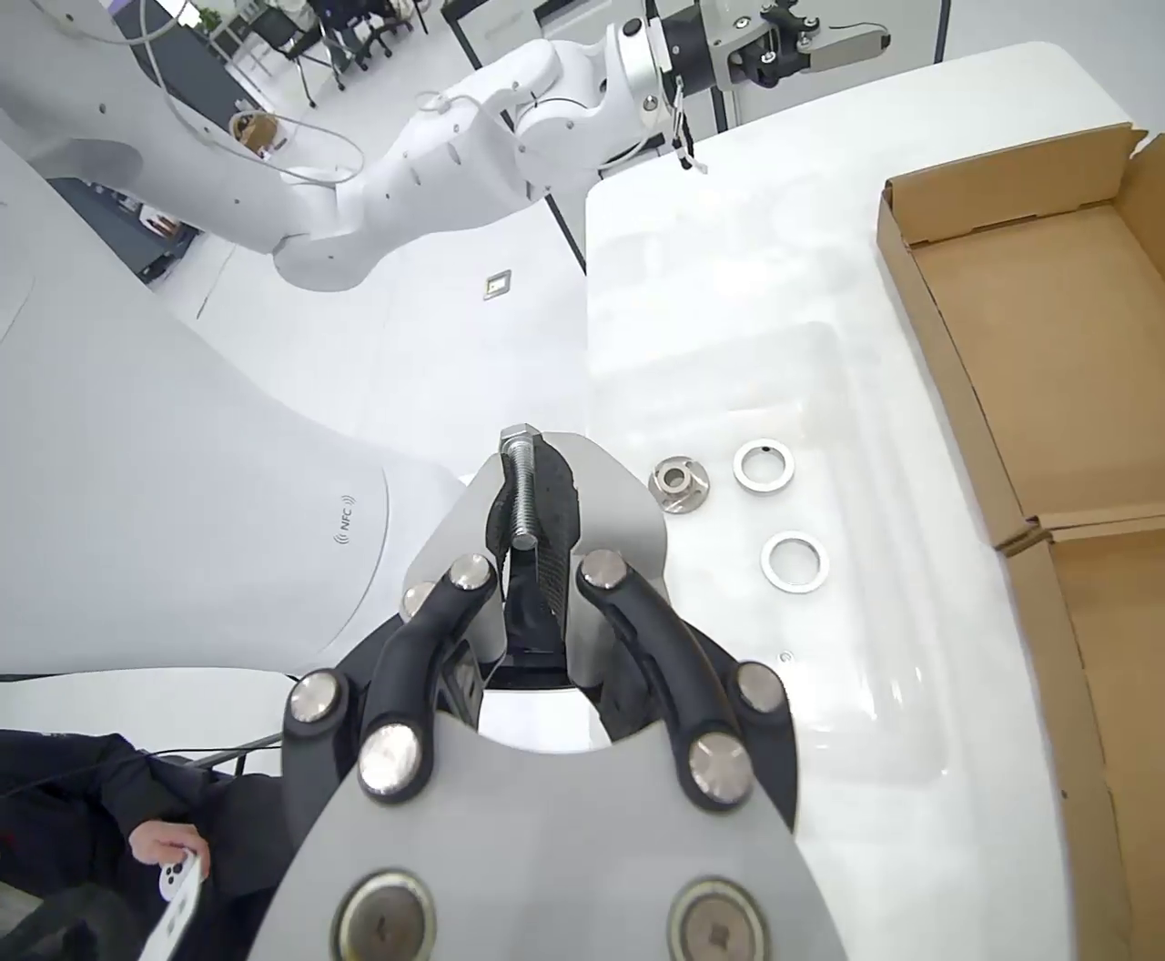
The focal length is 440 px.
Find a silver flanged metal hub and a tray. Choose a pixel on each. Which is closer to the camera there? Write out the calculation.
Silver flanged metal hub: at (692, 491), depth ≈ 39.4 cm
Tray: at (875, 703), depth ≈ 29.5 cm
Compare the depths: 29.5 < 39.4
Closer to the camera: tray
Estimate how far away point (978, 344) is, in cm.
34.1
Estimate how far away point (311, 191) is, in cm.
41.9
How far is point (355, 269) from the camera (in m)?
0.47
